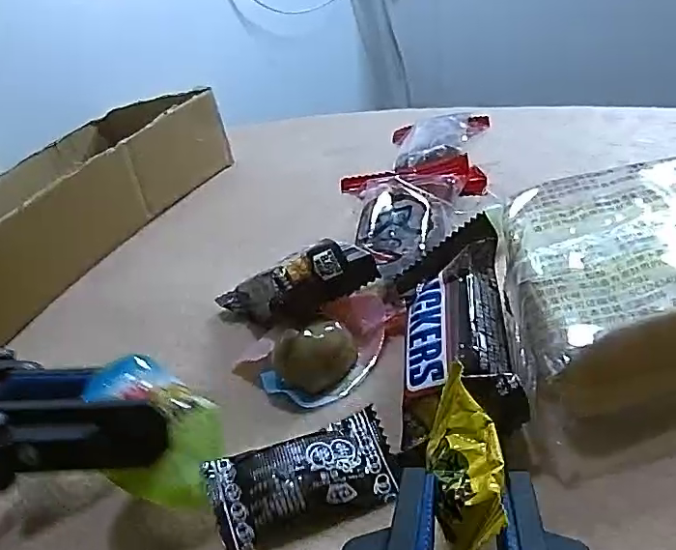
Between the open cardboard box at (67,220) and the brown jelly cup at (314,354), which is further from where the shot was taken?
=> The open cardboard box.
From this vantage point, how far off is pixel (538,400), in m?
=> 0.157 meters.
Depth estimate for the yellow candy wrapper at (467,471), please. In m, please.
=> 0.112 meters.
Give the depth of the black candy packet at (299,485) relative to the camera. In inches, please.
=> 5.8 inches.
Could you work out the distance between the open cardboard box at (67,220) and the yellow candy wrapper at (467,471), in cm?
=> 31.2 centimeters.
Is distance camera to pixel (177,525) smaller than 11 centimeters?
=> No.
